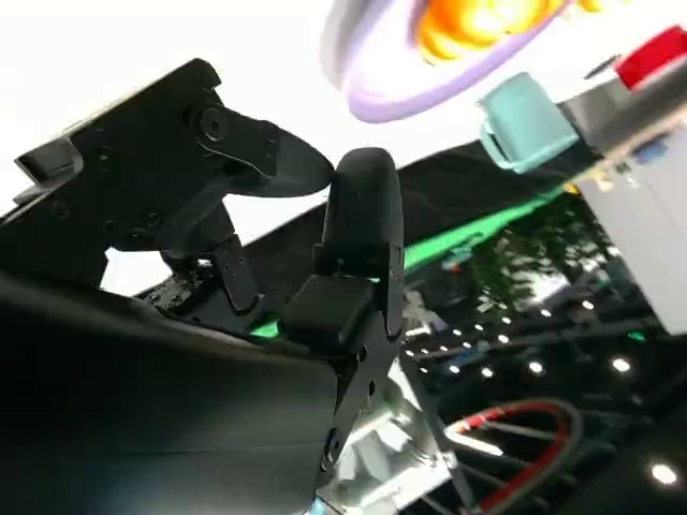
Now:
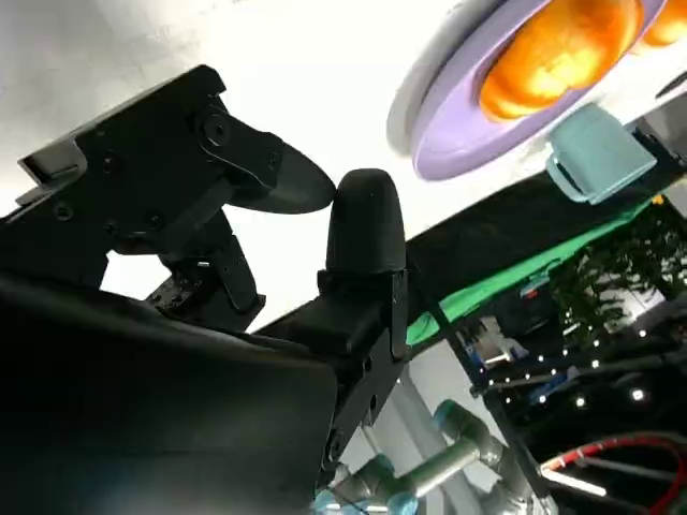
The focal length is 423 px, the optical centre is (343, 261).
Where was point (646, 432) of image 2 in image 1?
[539, 400]
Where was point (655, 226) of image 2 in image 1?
[566, 217]
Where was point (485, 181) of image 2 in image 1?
[418, 140]
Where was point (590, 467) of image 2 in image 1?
[490, 429]
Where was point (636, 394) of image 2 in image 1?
[534, 366]
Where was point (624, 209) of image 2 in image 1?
[542, 190]
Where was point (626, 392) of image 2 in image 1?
[526, 364]
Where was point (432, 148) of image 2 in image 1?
[365, 88]
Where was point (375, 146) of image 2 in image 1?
[305, 71]
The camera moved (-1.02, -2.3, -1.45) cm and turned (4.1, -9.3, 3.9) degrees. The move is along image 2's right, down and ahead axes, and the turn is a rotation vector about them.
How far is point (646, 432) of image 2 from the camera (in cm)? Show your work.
In image 1: (539, 400)
Lens distortion: small
Without the rotation = (539, 400) rotated by (-4.1, 9.3, -3.9) degrees = (649, 432)
Parallax in x = 649 - 646 = 3 px, too small to triangulate
Depth by eye ~ 389.9 cm
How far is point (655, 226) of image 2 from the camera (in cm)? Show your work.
In image 1: (566, 217)
Lens distortion: small
Without the rotation = (566, 217) rotated by (-4.1, 9.3, -3.9) degrees = (658, 225)
Parallax in x = 658 - 655 = 3 px, too small to triangulate
Depth by eye ~ 386.5 cm
